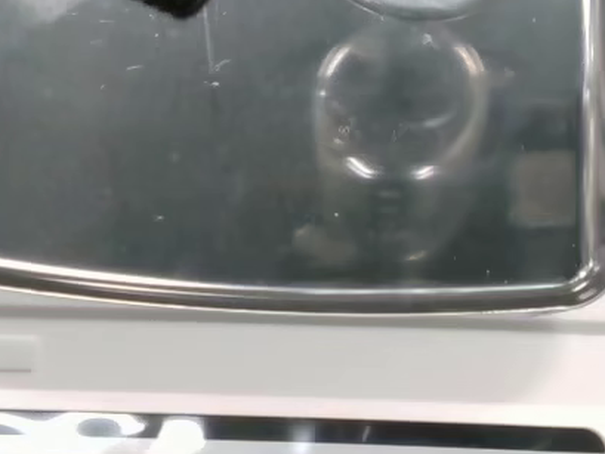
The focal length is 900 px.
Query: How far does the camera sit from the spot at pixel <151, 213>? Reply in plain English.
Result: The spot at pixel <151, 213> sits about 20.9 cm away.
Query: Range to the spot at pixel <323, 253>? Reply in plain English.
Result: 20.4 cm from the camera.
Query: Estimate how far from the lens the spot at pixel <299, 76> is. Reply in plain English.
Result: About 21.9 cm.
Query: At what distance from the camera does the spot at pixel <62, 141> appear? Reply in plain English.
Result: I'd say 21.6 cm.
